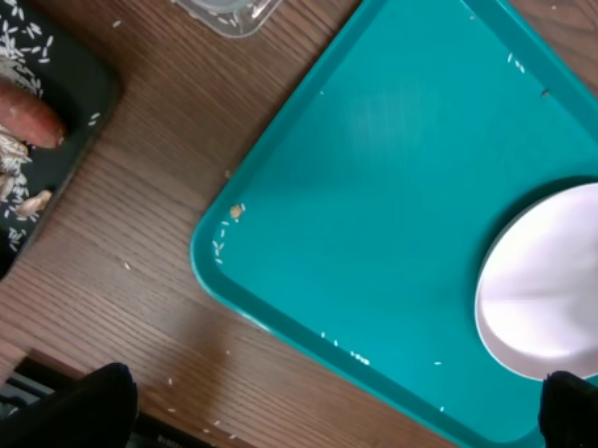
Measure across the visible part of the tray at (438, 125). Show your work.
Real span ≈ 30.4 cm
Edges: (357, 384), (584, 87)
Span in the image = √((584 - 357)² + (384 - 87)²) = 374 px
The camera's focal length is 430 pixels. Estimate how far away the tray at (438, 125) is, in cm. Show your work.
Depth = focal length × real span / span in the image = 430 × 30.4 / 374 = 35.0 cm
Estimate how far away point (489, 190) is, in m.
0.35
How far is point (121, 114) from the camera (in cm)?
29.8
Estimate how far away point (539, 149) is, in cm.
34.2
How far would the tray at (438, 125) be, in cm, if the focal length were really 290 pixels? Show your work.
Depth = focal length × real span / span in the image = 290 × 30.4 / 374 = 23.6 cm
